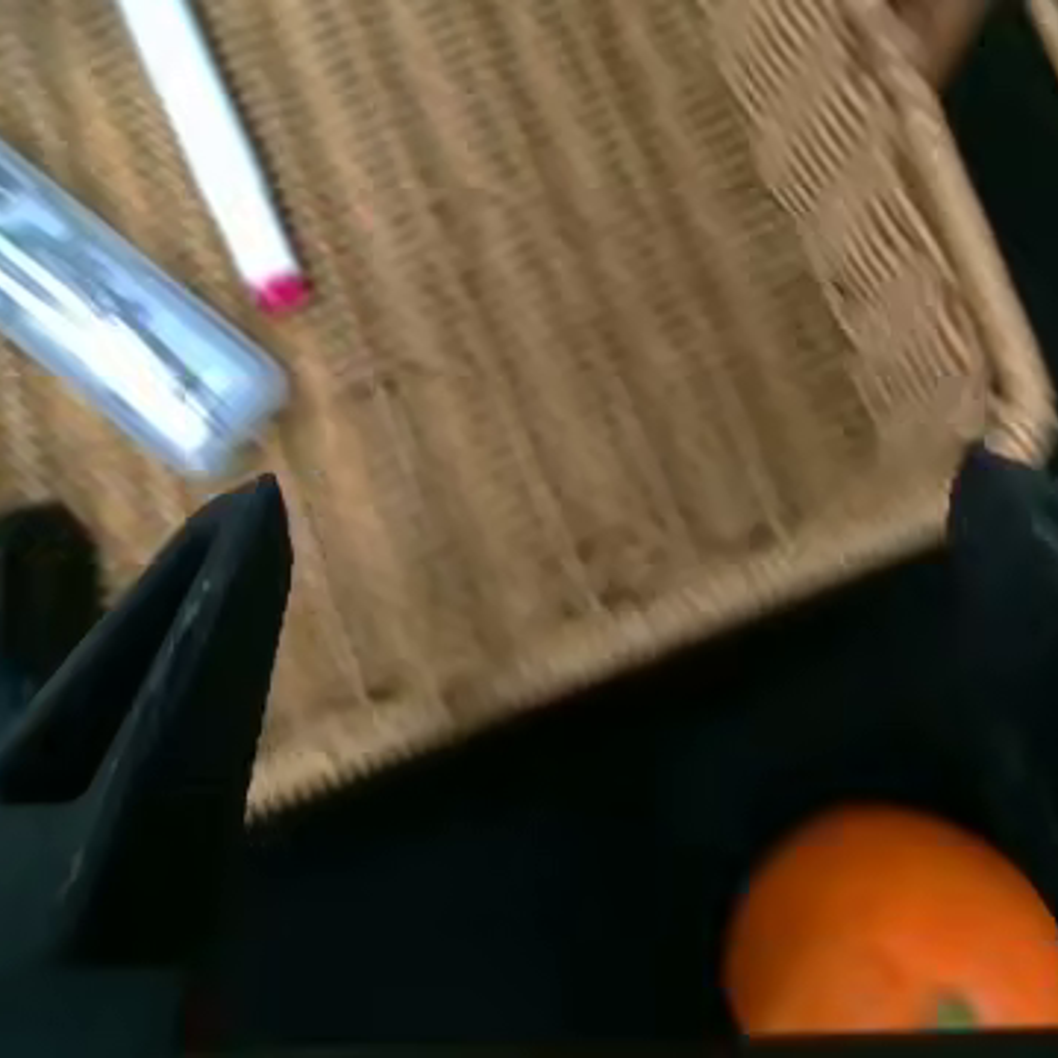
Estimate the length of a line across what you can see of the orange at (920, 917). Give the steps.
Real size ≈ 6.7 cm
Edges: (731, 925), (1048, 913)
Apparent size = √((1048 - 731)² + (925 - 913)²) = 317 px
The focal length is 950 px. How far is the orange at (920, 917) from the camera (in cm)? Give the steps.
Depth = focal length · real size / apparent size = 950 · 6.7 / 317 = 20.1 cm
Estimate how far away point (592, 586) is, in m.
0.244
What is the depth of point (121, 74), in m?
0.249
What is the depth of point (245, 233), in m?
0.237
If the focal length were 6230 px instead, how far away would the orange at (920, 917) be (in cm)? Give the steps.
Depth = focal length · real size / apparent size = 6230 · 6.7 / 317 = 131.7 cm
